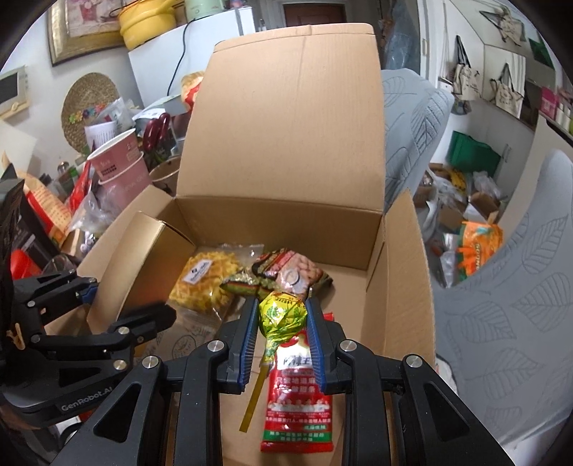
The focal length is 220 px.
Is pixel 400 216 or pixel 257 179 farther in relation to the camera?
pixel 257 179

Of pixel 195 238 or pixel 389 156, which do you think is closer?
pixel 195 238

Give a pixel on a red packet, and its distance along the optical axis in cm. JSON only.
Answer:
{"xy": [299, 398], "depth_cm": 14.9}

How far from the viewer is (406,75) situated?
308 mm

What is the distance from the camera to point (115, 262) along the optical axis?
0.12 meters

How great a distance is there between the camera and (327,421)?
0.433ft

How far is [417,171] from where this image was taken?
0.972ft

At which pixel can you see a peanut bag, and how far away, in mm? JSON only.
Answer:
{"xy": [297, 274], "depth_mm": 191}

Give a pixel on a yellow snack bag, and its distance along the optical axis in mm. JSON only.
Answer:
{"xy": [206, 283], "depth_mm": 214}

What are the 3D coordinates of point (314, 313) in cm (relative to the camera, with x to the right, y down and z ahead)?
(1.5, 3.2, 10.0)

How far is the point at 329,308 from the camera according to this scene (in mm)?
215

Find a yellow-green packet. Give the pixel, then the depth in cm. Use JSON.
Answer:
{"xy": [281, 317], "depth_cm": 10.4}

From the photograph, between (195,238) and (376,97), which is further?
(195,238)

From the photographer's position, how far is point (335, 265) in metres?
0.25

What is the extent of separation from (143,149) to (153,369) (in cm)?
37.2

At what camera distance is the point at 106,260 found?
0.547ft

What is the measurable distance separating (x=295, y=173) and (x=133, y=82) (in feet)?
3.09

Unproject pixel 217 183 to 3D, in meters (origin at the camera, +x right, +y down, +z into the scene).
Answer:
(-0.070, -0.066, 0.224)

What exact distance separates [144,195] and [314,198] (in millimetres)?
191

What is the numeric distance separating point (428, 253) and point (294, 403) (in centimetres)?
127.2

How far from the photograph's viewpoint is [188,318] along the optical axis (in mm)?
200
